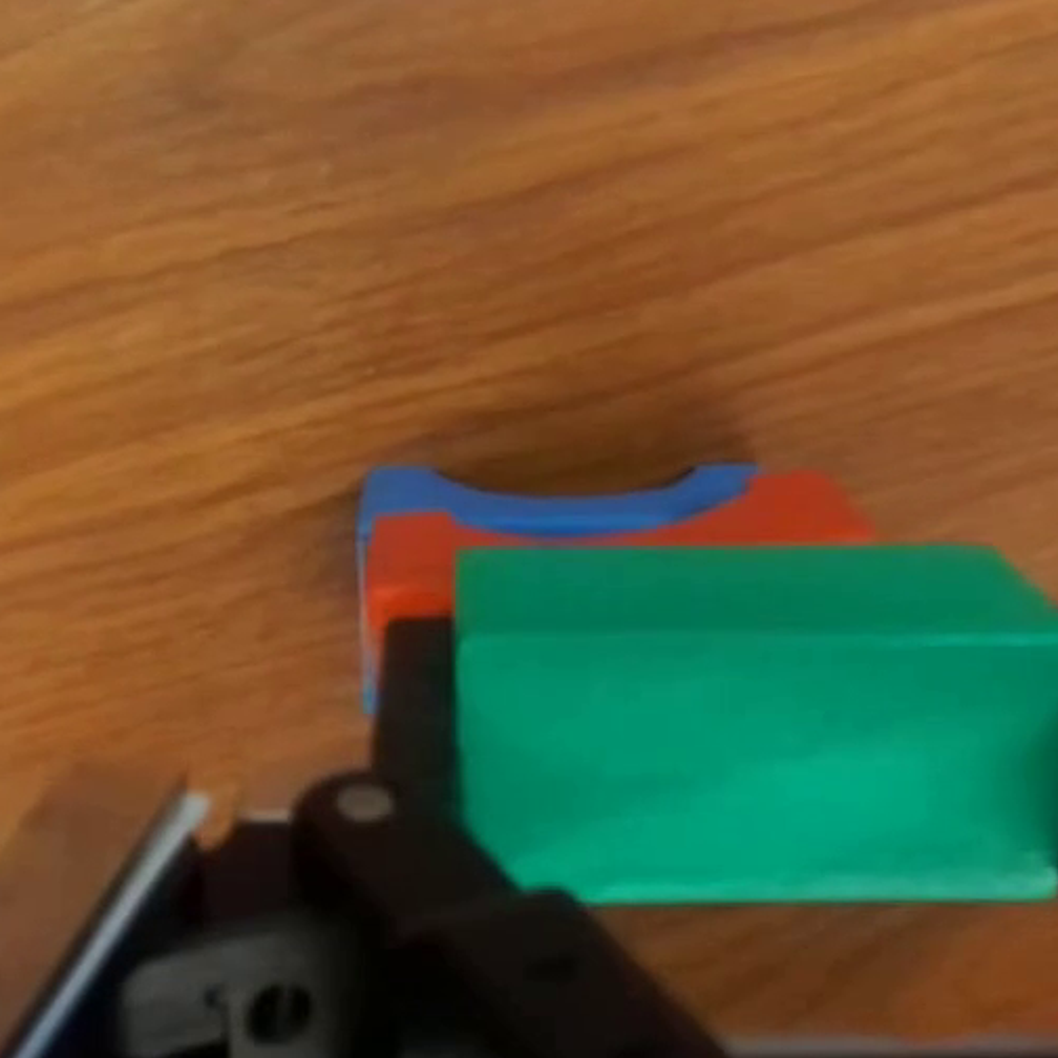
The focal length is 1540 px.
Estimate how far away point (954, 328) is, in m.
0.223
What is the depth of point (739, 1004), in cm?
25.7
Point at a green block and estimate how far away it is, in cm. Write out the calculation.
Location: (765, 721)
Opposite edges: (769, 546), (769, 899)
Apparent size = 899 - 546 = 353 px
Real size ≈ 3.6 cm
Depth = focal length · real size / apparent size = 1540 · 3.6 / 353 = 15.7 cm
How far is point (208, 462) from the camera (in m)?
0.226
